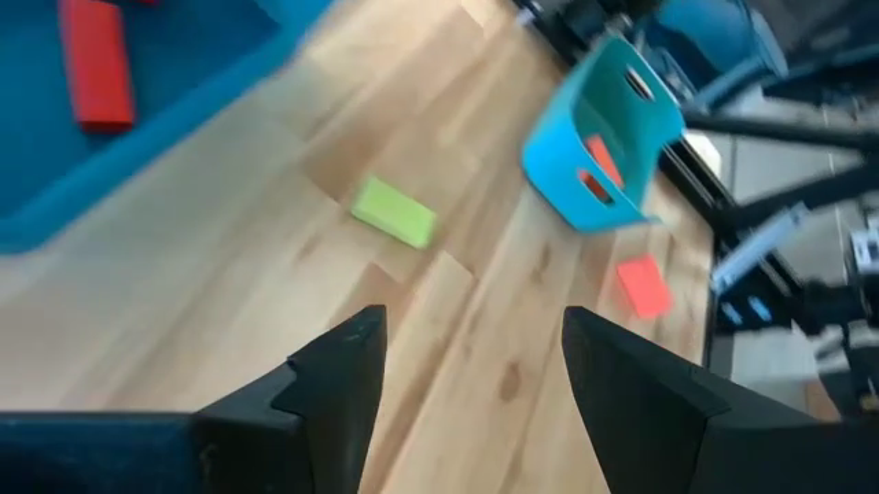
Which side of the yellow-green block at (392, 212) is the inner side, facing the red oblong block at (96, 59), in the image, left or right?
left
In a photo editor, should I drag the yellow-green block at (392, 212) right or left to bring it horizontally closer to the red oblong block at (96, 59)?
left
